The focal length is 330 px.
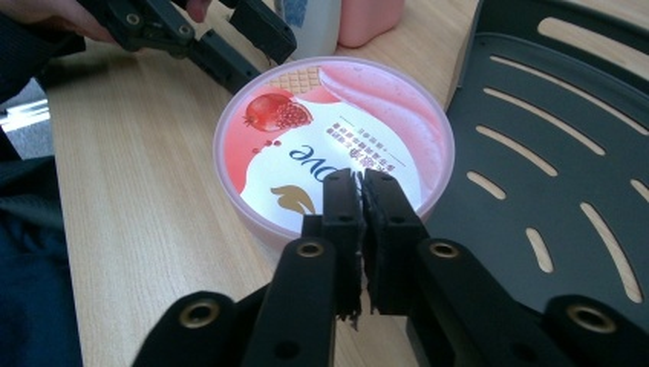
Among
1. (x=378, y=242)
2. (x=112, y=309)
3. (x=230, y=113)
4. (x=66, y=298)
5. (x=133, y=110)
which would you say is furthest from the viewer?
(x=133, y=110)

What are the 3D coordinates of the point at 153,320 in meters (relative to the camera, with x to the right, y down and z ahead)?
(-0.084, 0.068, 0.164)

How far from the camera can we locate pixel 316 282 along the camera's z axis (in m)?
0.062

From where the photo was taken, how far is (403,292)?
0.259 ft

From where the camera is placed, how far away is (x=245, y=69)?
0.584ft

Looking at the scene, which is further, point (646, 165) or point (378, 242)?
point (646, 165)

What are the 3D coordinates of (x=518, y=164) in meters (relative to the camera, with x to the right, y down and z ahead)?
(0.123, -0.012, 0.209)

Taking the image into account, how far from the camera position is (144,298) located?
170mm

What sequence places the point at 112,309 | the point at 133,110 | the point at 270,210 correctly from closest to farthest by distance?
1. the point at 270,210
2. the point at 112,309
3. the point at 133,110

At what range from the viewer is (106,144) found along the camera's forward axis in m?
0.224

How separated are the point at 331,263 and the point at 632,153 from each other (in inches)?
9.74

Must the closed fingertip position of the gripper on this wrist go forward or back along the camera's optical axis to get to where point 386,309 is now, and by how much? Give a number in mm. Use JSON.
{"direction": "back", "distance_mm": 33}

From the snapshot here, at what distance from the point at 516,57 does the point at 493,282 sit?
263mm

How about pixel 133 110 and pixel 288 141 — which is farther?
pixel 133 110

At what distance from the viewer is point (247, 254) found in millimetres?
182

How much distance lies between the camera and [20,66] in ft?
0.740

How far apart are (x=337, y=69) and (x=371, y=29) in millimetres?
137

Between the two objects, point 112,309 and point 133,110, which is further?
point 133,110

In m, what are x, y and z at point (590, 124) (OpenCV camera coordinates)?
(0.182, -0.040, 0.225)

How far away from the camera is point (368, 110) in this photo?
142mm

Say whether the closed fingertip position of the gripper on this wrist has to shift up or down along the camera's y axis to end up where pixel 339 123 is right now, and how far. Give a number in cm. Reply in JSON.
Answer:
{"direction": "up", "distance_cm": 3.1}

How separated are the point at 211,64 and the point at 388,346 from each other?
0.558 ft

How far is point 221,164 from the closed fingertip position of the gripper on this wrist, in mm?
53

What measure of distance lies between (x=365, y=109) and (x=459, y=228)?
0.305 feet

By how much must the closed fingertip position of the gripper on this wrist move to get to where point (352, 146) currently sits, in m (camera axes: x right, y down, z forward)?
(0.003, -0.021, 0.019)

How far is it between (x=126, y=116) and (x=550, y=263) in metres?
0.284

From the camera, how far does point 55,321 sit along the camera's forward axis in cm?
18.5
